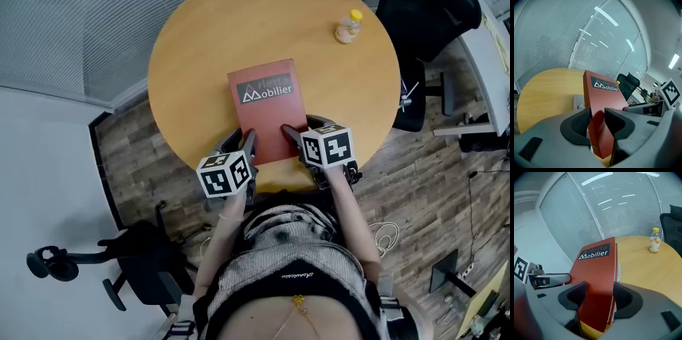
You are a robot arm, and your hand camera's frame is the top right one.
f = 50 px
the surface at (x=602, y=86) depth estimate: 0.149 meters
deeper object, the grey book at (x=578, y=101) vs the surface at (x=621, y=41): the surface at (x=621, y=41)
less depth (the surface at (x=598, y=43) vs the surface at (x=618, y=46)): the surface at (x=598, y=43)
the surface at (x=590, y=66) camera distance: 0.836 meters
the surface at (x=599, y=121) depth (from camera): 0.094 meters
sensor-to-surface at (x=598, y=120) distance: 0.095 meters
